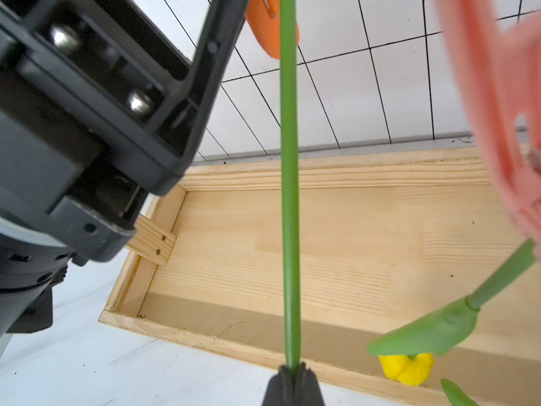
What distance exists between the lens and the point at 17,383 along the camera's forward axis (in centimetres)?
56.2

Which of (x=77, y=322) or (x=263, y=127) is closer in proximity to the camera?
(x=263, y=127)

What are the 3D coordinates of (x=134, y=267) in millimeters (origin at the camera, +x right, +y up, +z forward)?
(-197, -88, 497)

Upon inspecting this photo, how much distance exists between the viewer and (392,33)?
328 mm

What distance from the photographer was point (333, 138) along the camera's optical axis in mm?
487

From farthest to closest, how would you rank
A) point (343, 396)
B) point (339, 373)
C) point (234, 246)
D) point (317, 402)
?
point (234, 246)
point (343, 396)
point (339, 373)
point (317, 402)

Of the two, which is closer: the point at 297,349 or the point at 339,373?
the point at 297,349

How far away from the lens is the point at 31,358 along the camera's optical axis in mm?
575

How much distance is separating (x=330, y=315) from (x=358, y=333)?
37 mm

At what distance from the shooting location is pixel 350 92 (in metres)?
0.407

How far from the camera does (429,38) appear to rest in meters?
0.322

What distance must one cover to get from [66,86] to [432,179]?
0.369 meters

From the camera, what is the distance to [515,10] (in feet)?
0.939

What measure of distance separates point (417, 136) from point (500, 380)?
0.917ft

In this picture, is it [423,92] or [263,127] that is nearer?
[423,92]

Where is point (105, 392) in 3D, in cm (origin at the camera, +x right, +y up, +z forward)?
(-22.5, -24.4, 46.9)

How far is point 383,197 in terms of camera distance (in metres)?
0.403

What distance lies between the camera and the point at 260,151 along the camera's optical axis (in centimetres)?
56.6

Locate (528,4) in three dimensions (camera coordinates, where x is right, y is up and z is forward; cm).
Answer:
(23.1, 16.5, 27.8)

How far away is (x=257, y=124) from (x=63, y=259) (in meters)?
0.402

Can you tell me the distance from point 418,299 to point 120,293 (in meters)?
0.393

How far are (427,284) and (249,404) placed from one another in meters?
0.231

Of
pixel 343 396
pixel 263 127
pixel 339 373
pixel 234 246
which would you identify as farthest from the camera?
pixel 263 127
